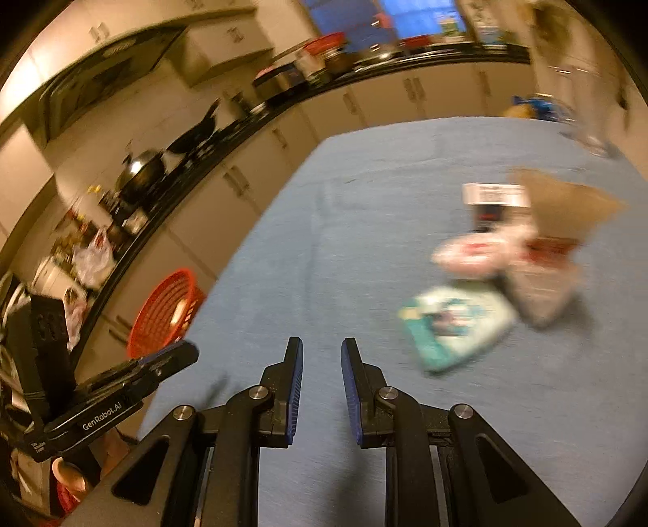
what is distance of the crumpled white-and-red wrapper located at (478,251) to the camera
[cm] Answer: The range from the camera to the crumpled white-and-red wrapper located at (478,251) is 14.0 cm.
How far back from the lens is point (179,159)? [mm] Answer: The distance between the lens and point (179,159) is 1173 mm.
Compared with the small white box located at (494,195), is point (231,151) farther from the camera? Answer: yes
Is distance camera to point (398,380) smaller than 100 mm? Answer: no
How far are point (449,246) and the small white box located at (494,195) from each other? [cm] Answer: The 3D distance between point (449,246) and the small white box located at (494,195) comes to 8.7 cm.
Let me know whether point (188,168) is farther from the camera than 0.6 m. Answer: yes
